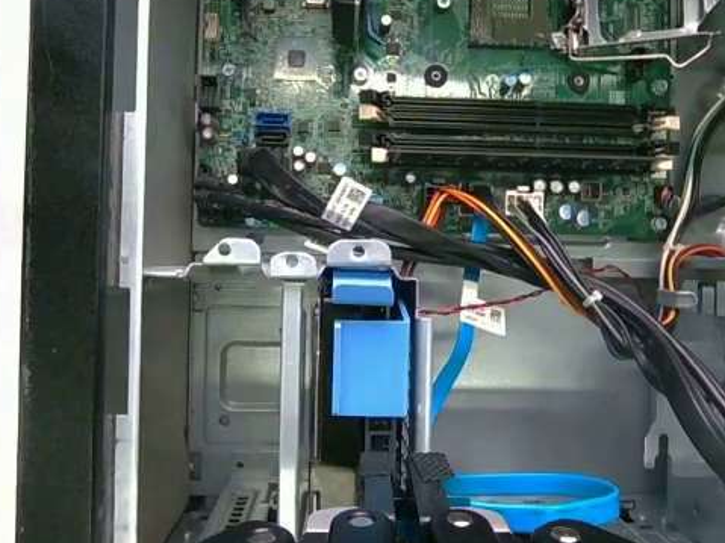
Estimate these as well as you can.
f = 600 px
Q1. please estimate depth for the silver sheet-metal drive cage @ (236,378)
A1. 0.315 meters

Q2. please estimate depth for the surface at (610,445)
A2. 0.328 meters

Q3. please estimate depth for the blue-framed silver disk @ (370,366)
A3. 0.164 meters

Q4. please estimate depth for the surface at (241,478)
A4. 0.315 meters

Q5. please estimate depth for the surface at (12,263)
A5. 0.316 meters

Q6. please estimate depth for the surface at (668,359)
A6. 0.230 meters

